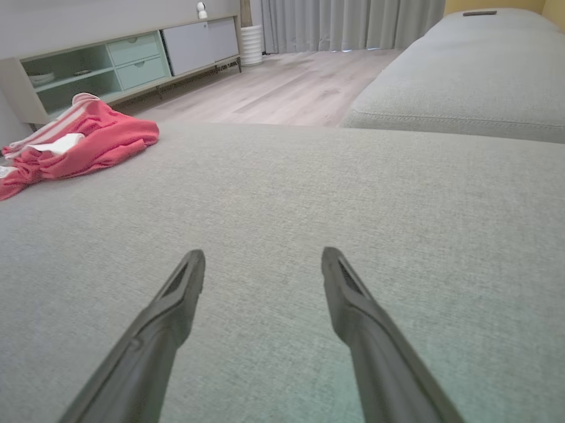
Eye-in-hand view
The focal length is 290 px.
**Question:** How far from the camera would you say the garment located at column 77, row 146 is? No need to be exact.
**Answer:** 14 in.

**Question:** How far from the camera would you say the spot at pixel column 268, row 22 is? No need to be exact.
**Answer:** 152 in.

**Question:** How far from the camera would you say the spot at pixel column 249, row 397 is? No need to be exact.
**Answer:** 5 in.

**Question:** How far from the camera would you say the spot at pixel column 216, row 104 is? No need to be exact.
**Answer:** 85 in.

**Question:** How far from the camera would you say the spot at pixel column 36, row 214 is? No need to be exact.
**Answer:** 12 in.

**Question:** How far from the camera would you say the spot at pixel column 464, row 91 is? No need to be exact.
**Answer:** 22 in.

